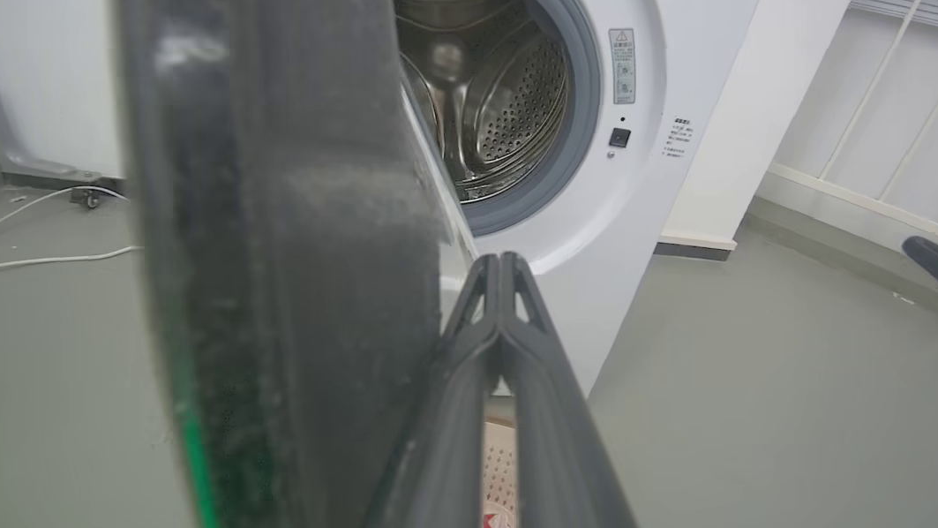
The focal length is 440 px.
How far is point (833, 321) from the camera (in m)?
1.229
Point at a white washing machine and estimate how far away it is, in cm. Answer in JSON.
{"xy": [572, 33], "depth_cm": 46.1}
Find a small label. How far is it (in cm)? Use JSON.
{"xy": [619, 33], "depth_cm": 46.9}
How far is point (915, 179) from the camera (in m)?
1.540
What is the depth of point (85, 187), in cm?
100.3
